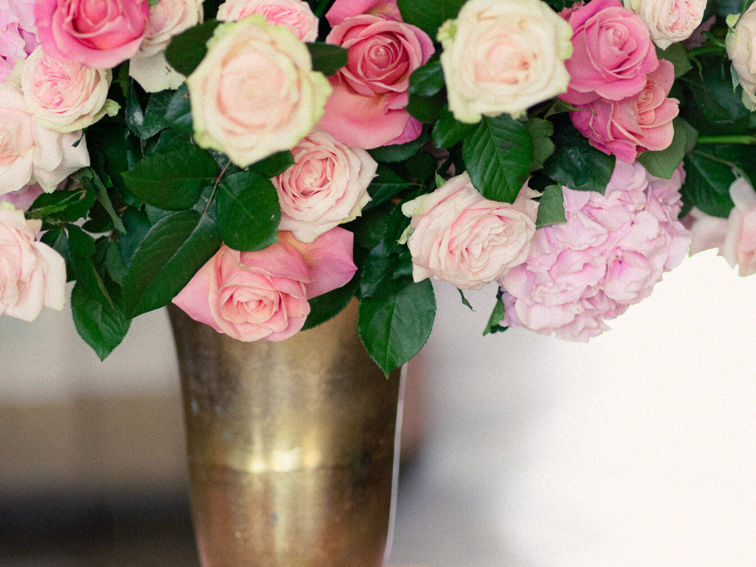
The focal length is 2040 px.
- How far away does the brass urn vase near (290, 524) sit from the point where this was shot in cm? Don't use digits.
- One hundred thirty-three centimetres.
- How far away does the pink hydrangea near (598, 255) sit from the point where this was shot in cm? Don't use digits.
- One hundred fourteen centimetres.
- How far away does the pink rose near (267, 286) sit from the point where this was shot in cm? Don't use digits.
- One hundred ten centimetres.
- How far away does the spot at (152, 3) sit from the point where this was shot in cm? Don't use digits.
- One hundred six centimetres.
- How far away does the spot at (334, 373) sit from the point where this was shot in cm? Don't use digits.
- One hundred thirty-one centimetres.
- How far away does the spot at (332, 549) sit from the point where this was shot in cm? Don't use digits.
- One hundred thirty-four centimetres.
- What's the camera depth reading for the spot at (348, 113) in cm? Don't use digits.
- One hundred eight centimetres.
